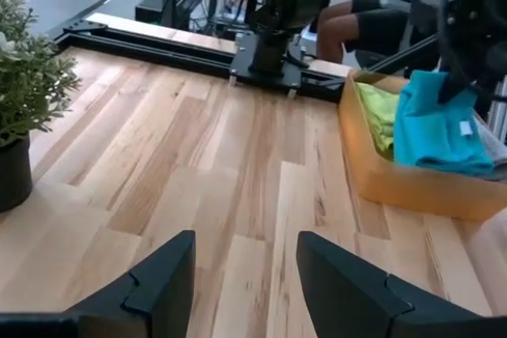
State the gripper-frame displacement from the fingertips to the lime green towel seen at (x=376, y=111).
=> right by 201 millimeters, up by 1 millimeter, forward by 370 millimeters
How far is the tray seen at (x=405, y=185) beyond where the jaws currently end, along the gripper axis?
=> 281 millimeters
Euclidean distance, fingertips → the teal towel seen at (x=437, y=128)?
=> 366 millimeters
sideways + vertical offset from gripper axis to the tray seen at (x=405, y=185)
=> right by 209 millimeters, down by 75 millimeters
